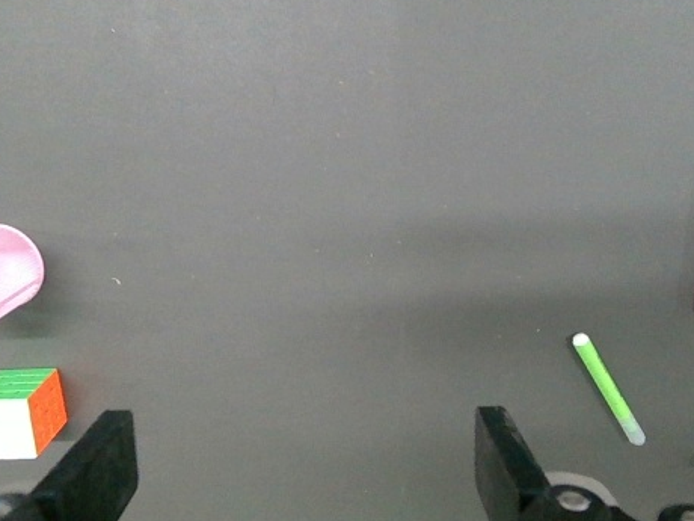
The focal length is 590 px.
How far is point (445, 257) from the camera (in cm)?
53.9
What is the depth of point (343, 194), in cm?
52.8
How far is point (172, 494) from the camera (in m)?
0.600
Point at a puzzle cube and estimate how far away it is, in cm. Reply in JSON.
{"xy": [12, 410], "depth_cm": 51.8}
